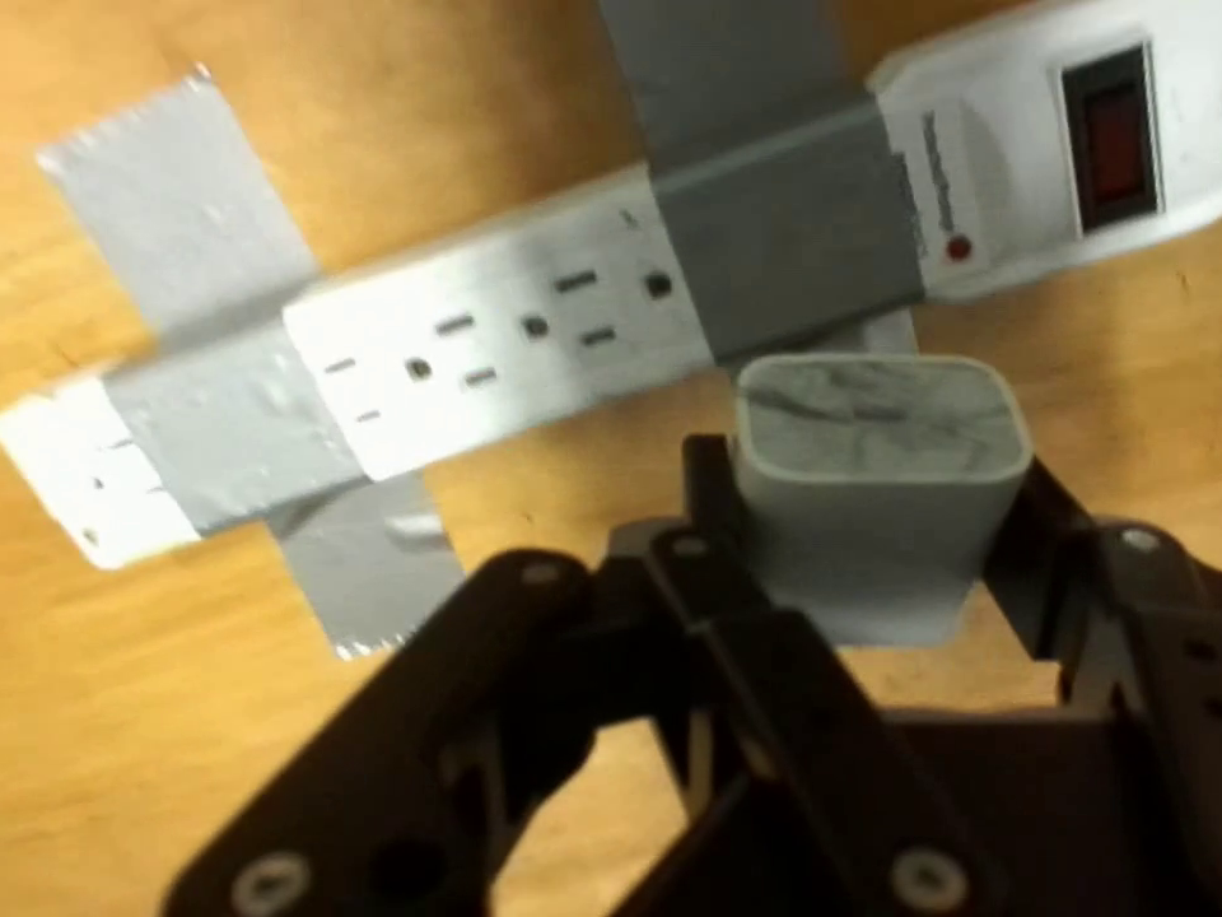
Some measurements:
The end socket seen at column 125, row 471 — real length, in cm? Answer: The estimated length of the end socket seen at column 125, row 471 is 4.5 centimetres.
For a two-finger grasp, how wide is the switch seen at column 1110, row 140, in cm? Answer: Measured across, the switch seen at column 1110, row 140 comes to 1.5 centimetres.
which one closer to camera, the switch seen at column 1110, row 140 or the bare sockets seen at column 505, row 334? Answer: Checking the switch seen at column 1110, row 140 against the bare sockets seen at column 505, row 334, the one with less depth is the switch.
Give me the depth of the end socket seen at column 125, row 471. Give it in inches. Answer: From the viewpoint of this photo, the end socket seen at column 125, row 471 is 8.7 inches away.
